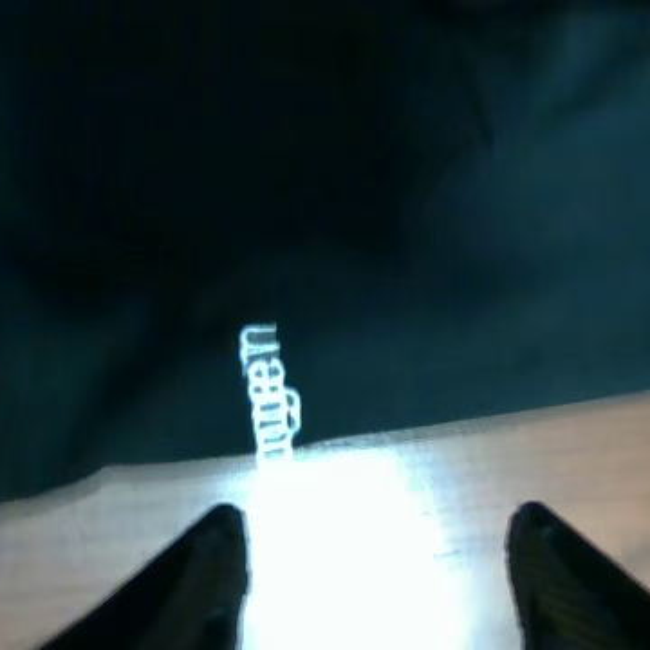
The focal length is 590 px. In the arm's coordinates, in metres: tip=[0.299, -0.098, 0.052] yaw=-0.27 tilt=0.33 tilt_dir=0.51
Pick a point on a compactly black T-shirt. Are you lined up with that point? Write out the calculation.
Compactly black T-shirt: at (542, 204)
Spot straight below the gripper: (325, 419)
Error right in the picture: about 0.060 m
Error up in the picture: about 0.051 m
Picture right, in the arm's axes = (cos(yaw), sin(yaw)) = (cos(-0.27), sin(-0.27)) = (0.964, -0.267)
Picture up, in the arm's axes = (-sin(yaw), cos(yaw)) = (0.267, 0.964)
Move = error right * picture right + error up * picture up = 0.060 * (0.964, -0.267) + 0.051 * (0.267, 0.964) = (0.071, 0.033) m
Goal = tip + move = (0.299, -0.098) + (0.071, 0.033) = (0.370, -0.065) m
Length of the move = sqrt(0.071^2 + 0.033^2) = 0.078 m
Lined up (within 0.02 m)? 0.078 >= 0.02, so no
